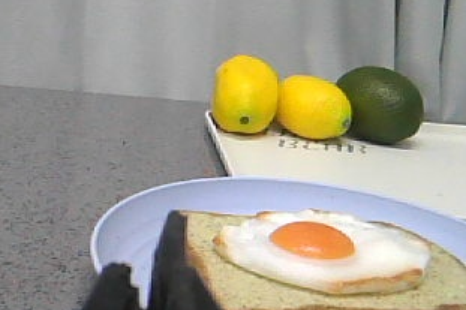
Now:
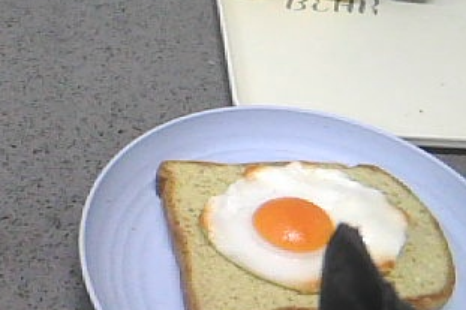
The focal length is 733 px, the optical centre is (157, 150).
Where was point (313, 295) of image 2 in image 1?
[342, 297]
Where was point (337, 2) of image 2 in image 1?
[326, 145]
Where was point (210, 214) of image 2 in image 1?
[225, 237]
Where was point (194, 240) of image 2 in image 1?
[209, 260]
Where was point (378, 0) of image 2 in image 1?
[364, 146]
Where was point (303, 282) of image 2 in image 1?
[329, 282]
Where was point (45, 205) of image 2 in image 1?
[50, 256]
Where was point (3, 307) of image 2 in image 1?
out of view
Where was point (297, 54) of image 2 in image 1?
[294, 173]
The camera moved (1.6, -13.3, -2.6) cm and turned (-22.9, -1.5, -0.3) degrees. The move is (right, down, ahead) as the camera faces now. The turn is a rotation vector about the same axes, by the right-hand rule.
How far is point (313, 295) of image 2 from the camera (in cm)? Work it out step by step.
Match in image 1: (342, 297)
Lens distortion: small
Corrected for the turn = (342, 297) rotated by (22.9, 1.5, 0.3) degrees = (363, 1)
Parallax in y = 1 − 295 = -294 px
Pixels from centre = 1 − 150 = -149 px
Depth = (focal length × move down − pixels from centre × move ahead) / parallax = (733 × (-13.3) − (-149) × (-2.6)) / (-294) = (-9748.9 − 387.4) / (-294) = -10136.3 / (-294) = 34.5 cm
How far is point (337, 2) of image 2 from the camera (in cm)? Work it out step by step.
Match in image 1: (326, 145)
Lens distortion: small
Corrected for the turn = (326, 145) rotated by (22.9, 1.5, 0.3) degrees = (363, -166)
Parallax in y = -166 − 2 = -168 px
Pixels from centre = -166 − 150 = -316 px
Depth = (focal length × move down − pixels from centre × move ahead) / parallax = (733 × (-13.3) − (-316) × (-2.6)) / (-168) = (-9748.9 − 821.6) / (-168) = -10570.5 / (-168) = 62.9 cm
